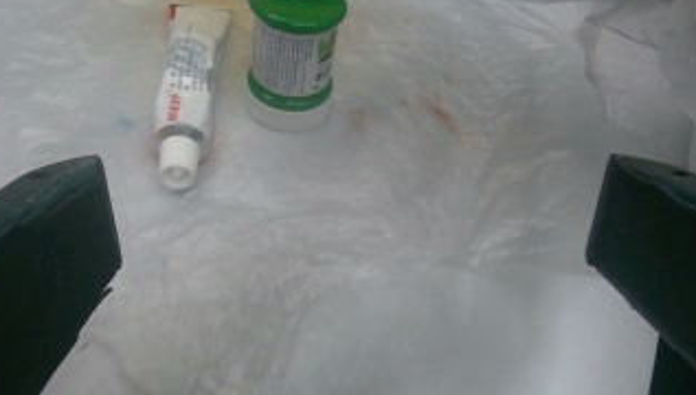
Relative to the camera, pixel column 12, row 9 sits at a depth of 23 centimetres.
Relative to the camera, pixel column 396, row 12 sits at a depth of 30 centimetres.
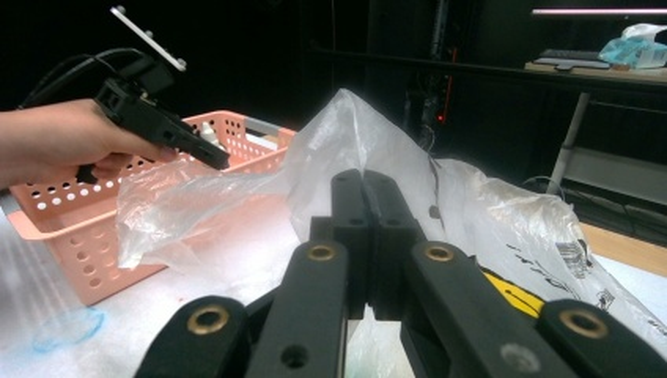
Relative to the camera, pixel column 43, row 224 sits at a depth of 40 centimetres.
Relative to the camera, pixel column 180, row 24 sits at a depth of 116 centimetres.
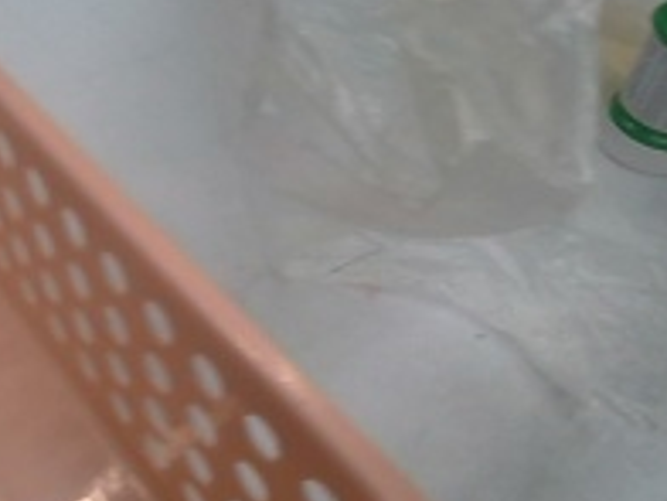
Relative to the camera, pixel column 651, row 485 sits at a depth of 21 centimetres.
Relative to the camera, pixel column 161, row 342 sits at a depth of 14 centimetres.
